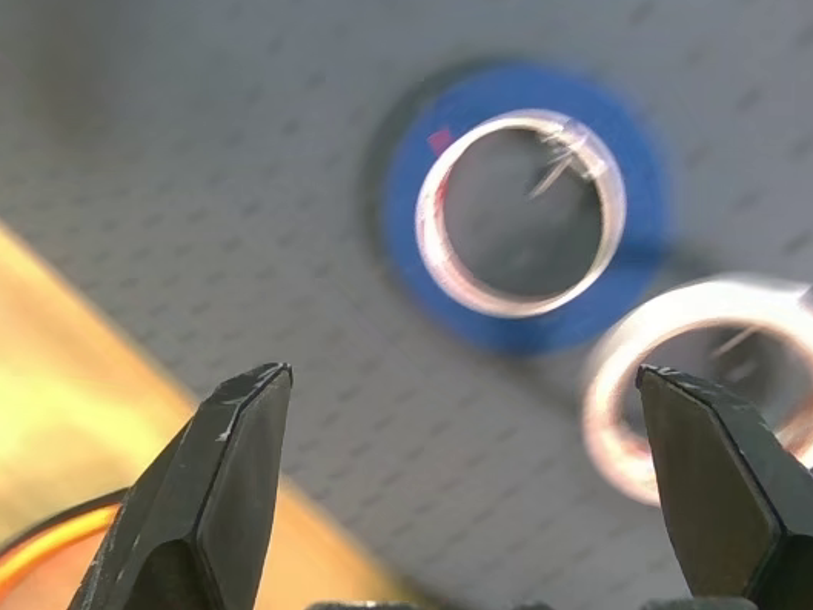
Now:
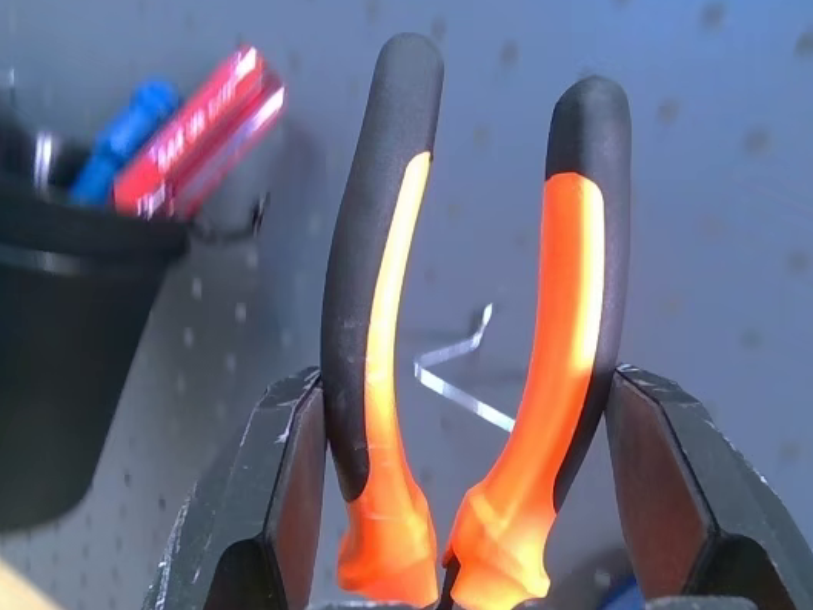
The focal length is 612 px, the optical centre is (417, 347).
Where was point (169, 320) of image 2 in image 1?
out of view
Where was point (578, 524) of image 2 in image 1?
[416, 46]
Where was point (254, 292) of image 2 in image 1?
out of view
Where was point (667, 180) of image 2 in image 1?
out of view
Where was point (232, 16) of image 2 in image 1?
out of view
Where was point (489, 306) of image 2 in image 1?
out of view
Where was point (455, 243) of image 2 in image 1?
out of view
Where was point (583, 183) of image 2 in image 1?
out of view
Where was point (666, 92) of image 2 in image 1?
out of view
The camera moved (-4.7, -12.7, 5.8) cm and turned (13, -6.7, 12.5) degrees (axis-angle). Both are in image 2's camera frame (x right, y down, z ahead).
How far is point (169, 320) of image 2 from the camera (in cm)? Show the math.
In image 1: out of view, so can't triangulate
Depth ~ 27.1 cm
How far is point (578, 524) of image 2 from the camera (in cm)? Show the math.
In image 1: (416, 46)
Lens distortion: small
Corrected for the turn = (416, 46) rotated by (-13, 6.7, -12.5) degrees = (439, 202)
Parallax in y = 202 - 524 = -322 px
Pixels from centre = 202 - 347 = -145 px
Depth = (focal length * move down - pixels from centre * move ahead) / parallax = (612 * (-12.7) - (-145) * 5.8) / (-322) = (-7772.4 - (-841)) / (-322) = -6931.4 / (-322) = 21.5 cm
